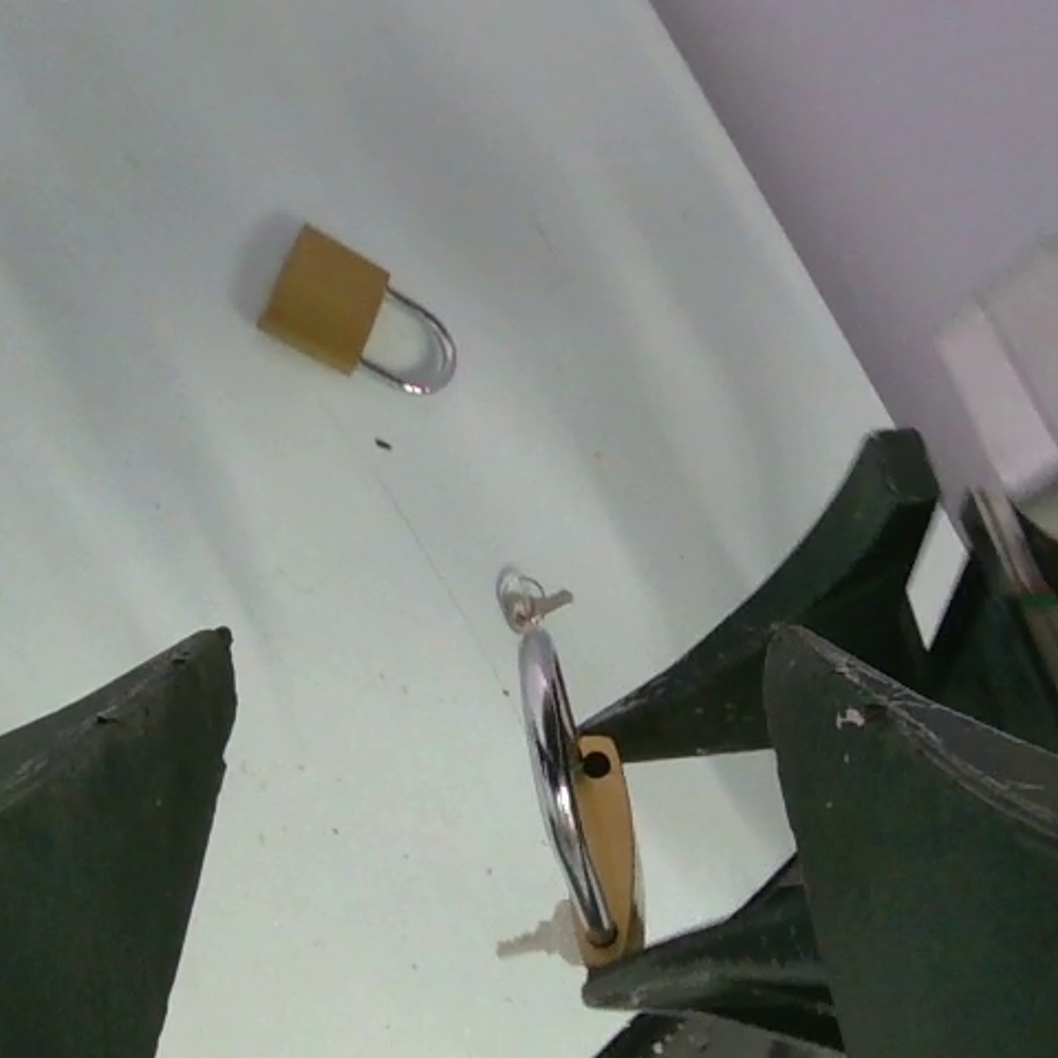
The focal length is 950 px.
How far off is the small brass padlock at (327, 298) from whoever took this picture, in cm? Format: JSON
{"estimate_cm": 46.0}

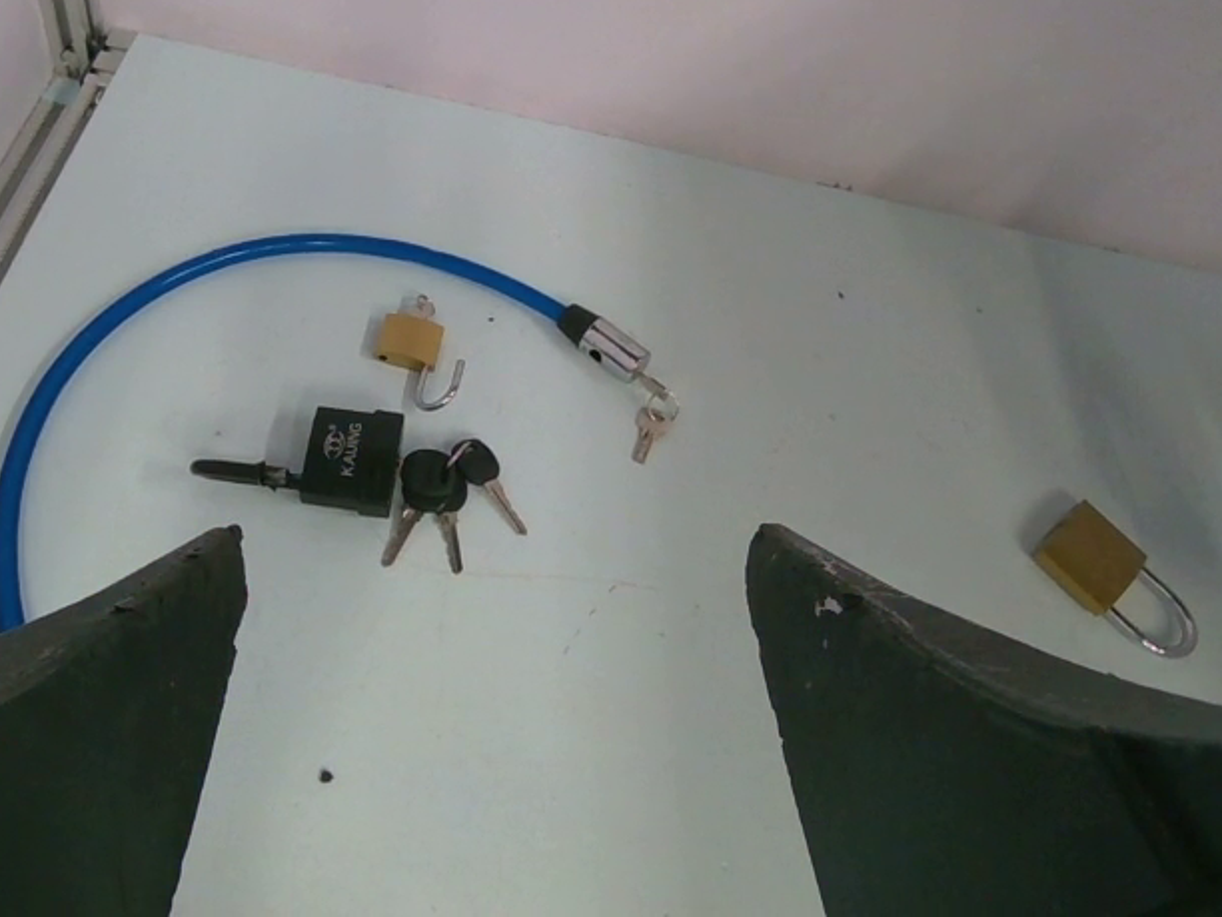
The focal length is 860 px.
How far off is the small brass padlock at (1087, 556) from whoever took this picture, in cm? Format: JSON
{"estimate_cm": 53.0}

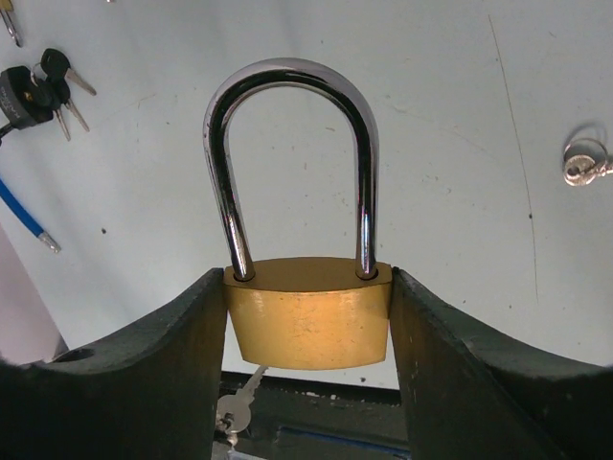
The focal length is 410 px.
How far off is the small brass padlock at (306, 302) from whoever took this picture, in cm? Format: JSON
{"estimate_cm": 14.0}

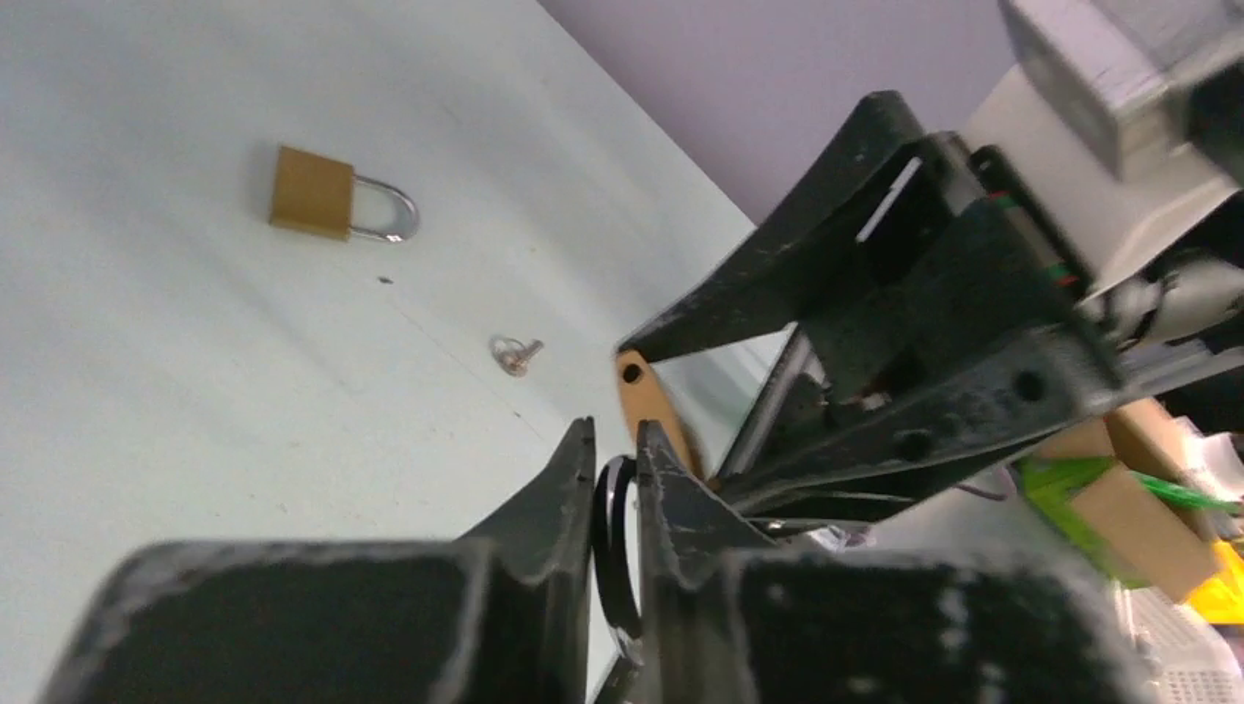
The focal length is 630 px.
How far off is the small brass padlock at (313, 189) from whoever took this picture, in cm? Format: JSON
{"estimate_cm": 43.4}

